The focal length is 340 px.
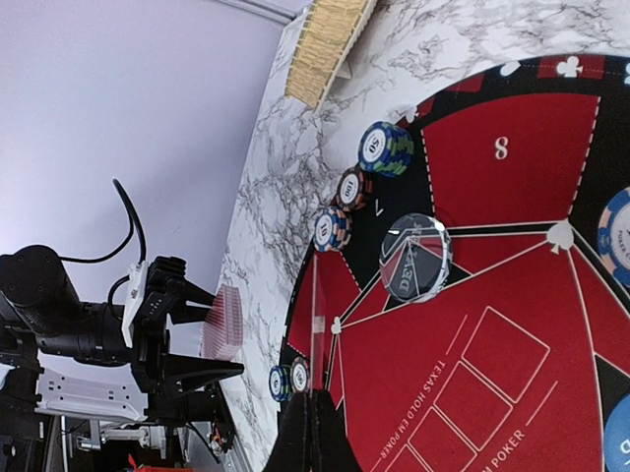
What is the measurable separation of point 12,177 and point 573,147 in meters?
0.821

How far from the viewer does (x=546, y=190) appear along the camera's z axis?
146 mm

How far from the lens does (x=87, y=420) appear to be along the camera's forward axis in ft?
2.608

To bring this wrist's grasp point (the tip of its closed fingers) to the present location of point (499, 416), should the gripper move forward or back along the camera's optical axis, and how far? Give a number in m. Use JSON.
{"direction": "forward", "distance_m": 0.051}

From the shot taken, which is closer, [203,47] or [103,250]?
[203,47]

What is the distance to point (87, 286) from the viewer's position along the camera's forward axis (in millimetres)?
631

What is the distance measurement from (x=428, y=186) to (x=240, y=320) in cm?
19.0

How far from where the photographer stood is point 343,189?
0.993ft

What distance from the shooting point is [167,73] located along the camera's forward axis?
0.573m

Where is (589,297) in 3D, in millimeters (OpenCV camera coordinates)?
(130, 30, 117)

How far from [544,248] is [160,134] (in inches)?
25.49

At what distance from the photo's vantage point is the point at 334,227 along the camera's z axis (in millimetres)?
295

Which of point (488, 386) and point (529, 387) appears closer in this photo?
point (529, 387)

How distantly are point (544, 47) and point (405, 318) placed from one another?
0.660 feet

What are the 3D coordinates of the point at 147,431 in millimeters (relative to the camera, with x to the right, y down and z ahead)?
(-704, 872, 1209)

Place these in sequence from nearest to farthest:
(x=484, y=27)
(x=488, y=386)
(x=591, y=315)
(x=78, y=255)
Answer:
(x=591, y=315)
(x=488, y=386)
(x=484, y=27)
(x=78, y=255)

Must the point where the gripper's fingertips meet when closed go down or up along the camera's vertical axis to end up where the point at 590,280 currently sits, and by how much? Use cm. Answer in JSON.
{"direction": "up", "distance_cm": 3.0}

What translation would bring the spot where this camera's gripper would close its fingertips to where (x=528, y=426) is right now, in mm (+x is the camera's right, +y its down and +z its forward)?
(111, 46, 34)

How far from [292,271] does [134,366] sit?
207 millimetres

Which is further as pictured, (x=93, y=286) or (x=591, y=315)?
(x=93, y=286)

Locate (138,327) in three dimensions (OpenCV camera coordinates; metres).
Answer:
(-0.145, 0.082, 0.261)

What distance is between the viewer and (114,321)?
0.883 ft

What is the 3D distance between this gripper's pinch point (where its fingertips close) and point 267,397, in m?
0.351

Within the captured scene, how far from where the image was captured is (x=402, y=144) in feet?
0.776

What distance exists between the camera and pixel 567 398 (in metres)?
0.114

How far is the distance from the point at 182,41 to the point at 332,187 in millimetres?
478

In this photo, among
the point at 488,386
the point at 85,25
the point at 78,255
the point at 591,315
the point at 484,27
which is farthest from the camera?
the point at 78,255
